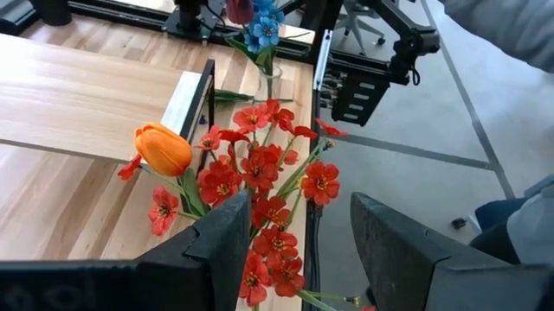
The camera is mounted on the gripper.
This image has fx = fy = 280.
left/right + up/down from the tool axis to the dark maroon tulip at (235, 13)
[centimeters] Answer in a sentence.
The planar move that aligns the end effector with the dark maroon tulip at (235, 13) is 6.9cm to the left and 11.0cm up.

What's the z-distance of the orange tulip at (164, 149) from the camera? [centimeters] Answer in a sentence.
Measured from the camera, the orange tulip at (164, 149) is 19.9cm away.

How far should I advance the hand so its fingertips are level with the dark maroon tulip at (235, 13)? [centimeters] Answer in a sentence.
The dark maroon tulip at (235, 13) lies ahead of the gripper tips, along the gripper axis, by 32.0cm.

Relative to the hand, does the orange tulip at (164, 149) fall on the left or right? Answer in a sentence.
Aligning the TCP with the orange tulip at (164, 149) requires a shift to the left.

